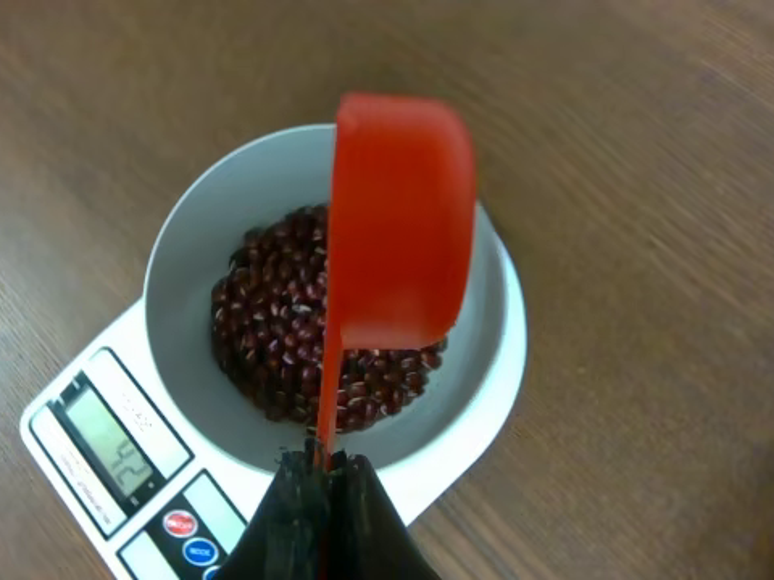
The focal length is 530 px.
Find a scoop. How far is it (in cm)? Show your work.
Pixel: (402, 195)
Edge pixels: (327, 279), (464, 289)
Size in the image = sqrt((464 - 327)**2 + (289 - 279)**2) = 137 px
Physical size ~ 2.6 cm
Distance from the camera = focal length * physical size / size in the image = 530 * 2.6 / 137 = 10.1 cm
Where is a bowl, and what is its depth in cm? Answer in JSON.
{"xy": [270, 178], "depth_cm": 20.1}
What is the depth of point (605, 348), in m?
0.241
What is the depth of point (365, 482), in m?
0.078
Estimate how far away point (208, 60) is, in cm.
30.0
